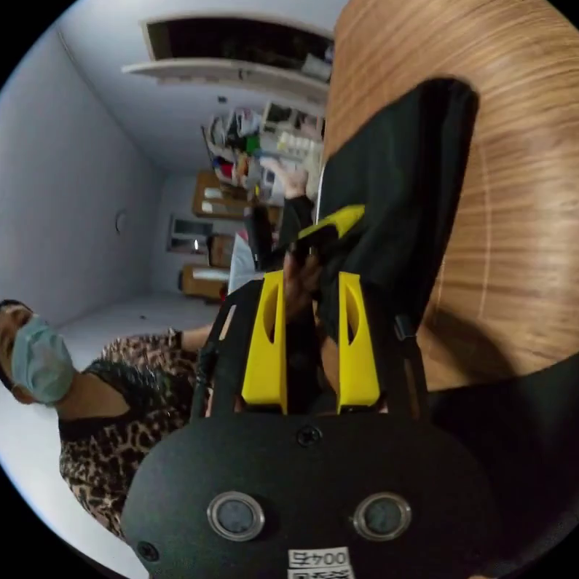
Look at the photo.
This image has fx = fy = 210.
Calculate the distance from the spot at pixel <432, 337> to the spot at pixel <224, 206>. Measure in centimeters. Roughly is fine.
Approximately 521 cm.
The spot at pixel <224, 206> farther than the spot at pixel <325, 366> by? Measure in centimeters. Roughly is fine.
Approximately 414 cm.
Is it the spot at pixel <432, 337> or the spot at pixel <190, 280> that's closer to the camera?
The spot at pixel <432, 337> sits closer.
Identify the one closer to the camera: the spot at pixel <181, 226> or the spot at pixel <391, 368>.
The spot at pixel <391, 368>, I think.
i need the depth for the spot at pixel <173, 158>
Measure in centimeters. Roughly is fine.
That's 375 cm.
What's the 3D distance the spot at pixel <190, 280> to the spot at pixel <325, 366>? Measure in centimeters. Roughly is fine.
~483 cm
